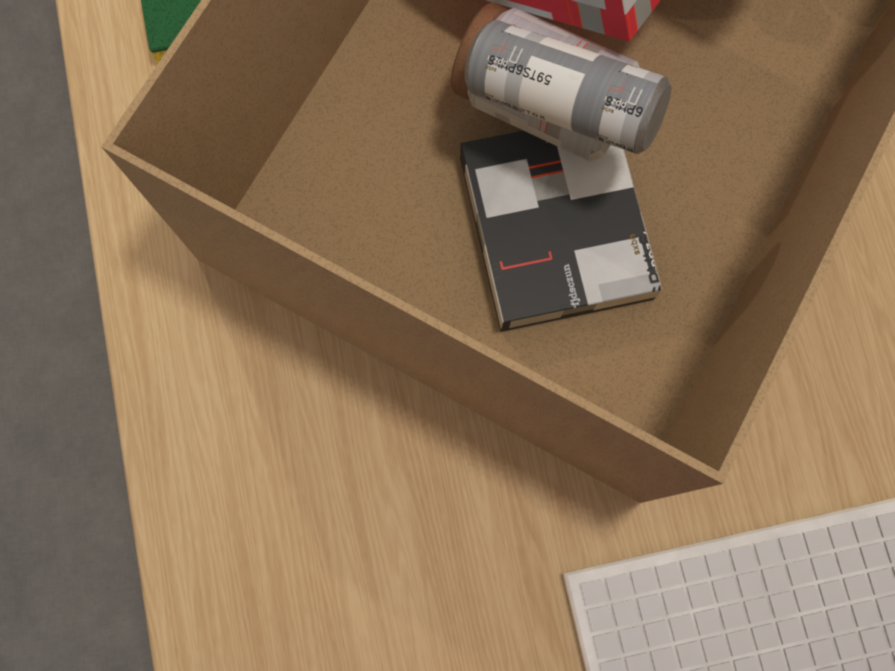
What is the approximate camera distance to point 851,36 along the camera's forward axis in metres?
0.81

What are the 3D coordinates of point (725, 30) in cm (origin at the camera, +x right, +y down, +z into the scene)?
(23.8, -26.1, 80.6)

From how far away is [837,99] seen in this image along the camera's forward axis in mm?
789

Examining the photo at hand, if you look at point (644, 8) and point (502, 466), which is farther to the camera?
point (502, 466)

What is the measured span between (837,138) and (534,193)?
8.90 inches

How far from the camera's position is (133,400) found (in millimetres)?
738

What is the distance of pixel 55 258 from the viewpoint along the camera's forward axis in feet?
5.32

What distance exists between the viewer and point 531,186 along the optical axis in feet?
2.43

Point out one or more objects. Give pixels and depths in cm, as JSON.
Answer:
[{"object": "box", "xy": [556, 230], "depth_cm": 73.2}]

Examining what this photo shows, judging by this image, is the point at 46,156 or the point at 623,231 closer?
the point at 623,231

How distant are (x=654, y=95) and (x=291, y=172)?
314mm

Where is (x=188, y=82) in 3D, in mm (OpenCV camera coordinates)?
(-163, -160, 594)

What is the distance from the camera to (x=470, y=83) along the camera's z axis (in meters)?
0.65

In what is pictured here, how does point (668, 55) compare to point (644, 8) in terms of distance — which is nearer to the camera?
point (644, 8)

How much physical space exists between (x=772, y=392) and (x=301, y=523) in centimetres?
38.0

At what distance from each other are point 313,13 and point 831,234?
0.41m

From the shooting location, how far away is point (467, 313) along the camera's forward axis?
0.75 m

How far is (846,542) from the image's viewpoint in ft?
2.29
